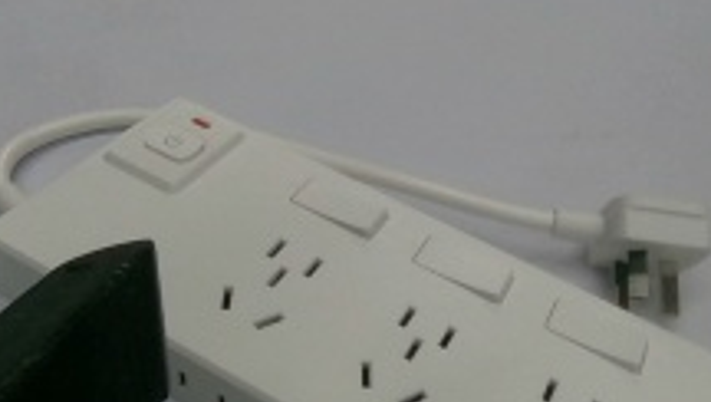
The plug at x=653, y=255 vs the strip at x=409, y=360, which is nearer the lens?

Looking at the plug at x=653, y=255 and the strip at x=409, y=360, the camera sits closer to the strip.

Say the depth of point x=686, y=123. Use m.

The z-distance from the camera to point x=686, y=123 is 0.343 meters.

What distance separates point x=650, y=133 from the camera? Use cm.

From the viewpoint of this photo, point x=650, y=133 is 33.3 centimeters away.

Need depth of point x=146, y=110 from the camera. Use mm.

The distance from the camera to point x=146, y=110 is 293 millimeters.

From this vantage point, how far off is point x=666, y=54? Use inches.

From where the picture was taken, point x=666, y=54 is about 15.5 inches away.

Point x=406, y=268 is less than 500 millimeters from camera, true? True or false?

True

